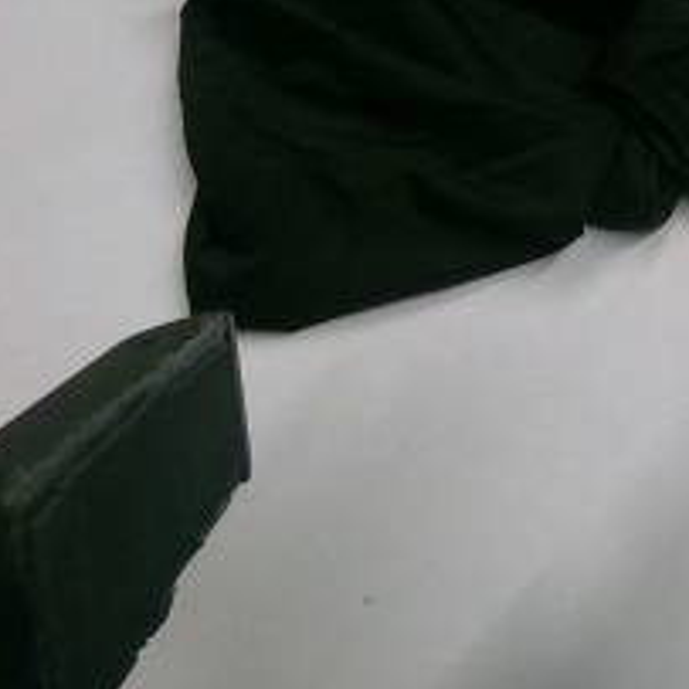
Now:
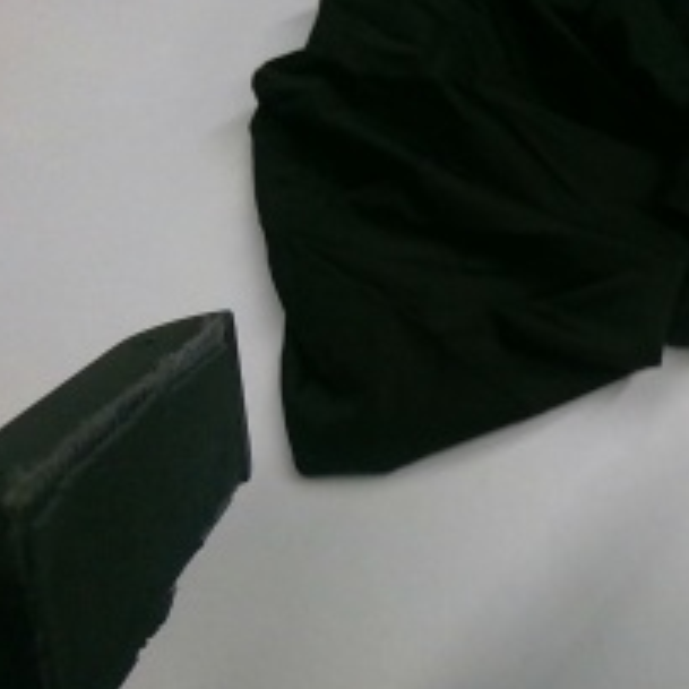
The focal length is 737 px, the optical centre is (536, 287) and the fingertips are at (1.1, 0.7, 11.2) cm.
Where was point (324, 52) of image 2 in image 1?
out of view
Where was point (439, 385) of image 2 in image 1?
[351, 245]
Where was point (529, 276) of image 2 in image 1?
[454, 146]
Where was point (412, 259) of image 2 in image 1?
[333, 130]
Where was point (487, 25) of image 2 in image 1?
out of view
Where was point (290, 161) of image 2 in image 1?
[217, 41]
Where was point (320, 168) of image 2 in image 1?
[248, 47]
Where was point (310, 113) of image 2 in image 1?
out of view
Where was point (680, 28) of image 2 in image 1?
out of view
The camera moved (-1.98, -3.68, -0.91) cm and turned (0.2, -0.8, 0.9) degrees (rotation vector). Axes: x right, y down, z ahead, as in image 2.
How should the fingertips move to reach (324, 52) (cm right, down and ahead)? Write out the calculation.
In image 1: out of view, so can't triangulate
Estimated depth ≈ 26.0 cm
Right of the camera = (x − centre x) × depth ÷ focal length = (324 − 536) × 26.0 ÷ 737 = -7.5 cm
Down from the camera = (y − centre y) × depth ÷ focal length = (52 − 287) × 26.0 ÷ 737 = -8.3 cm
Offset = (right, down, depth) − fingertips = (-7.5, -8.3, 26.0) − (1.1, 0.7, 11.2) = (-8.6, -9.0, 14.8) cm
Between the fingers? no
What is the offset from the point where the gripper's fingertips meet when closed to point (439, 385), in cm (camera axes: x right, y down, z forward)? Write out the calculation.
In image 1: (351, 245)
Lens distortion: small
Without the rotation = (351, 245) rotated by (-0.2, 0.8, -0.9) degrees = (361, 251)
Disparity in y = 251 − 385 = -134 px
Pixels from centre = 251 − 287 = -36 px
Depth = (focal length × move down − pixels from centre × move ahead) ÷ disparity = (737 × (-3.68) − (-36) × (-0.91)) ÷ (-134) = (-2712.16 − 32.76) ÷ (-134) = -2744.92 ÷ (-134) = 20.5 cm
Right of the camera = (x − centre x) × depth ÷ focal length = (439 − 536) × 20.5 ÷ 737 = -2.7 cm
Down from the camera = (y − centre y) × depth ÷ focal length = (385 − 287) × 20.5 ÷ 737 = 2.7 cm
Offset = (right, down, depth) − fingertips = (-2.7, 2.7, 20.5) − (1.1, 0.7, 11.2) = (-3.8, 2.0, 9.3) cm
Between the fingers? no
